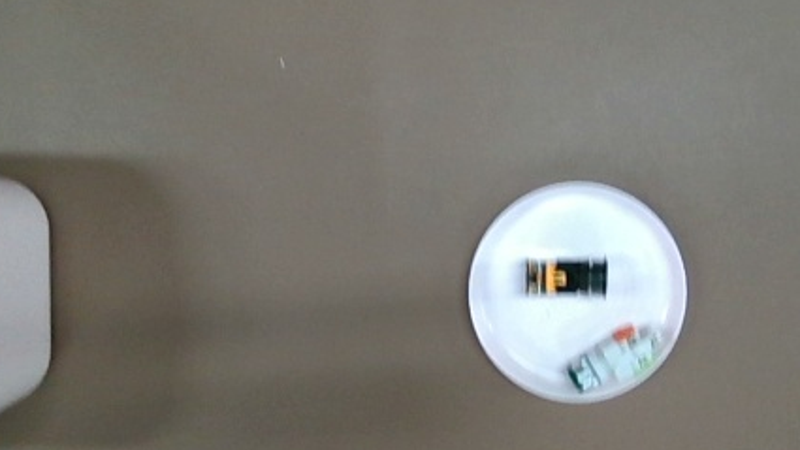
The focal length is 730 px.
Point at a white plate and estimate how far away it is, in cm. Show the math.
Pixel: (529, 336)
Edges: (577, 183), (577, 401)
Size in pixels = 401 - 183 = 218 px
Actual size ≈ 18.6 cm
Distance from the camera = focal length · actual size / size in pixels = 730 · 18.6 / 218 = 62.3 cm
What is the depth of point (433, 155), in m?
0.636
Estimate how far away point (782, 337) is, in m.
0.635
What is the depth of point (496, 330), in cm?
63.4
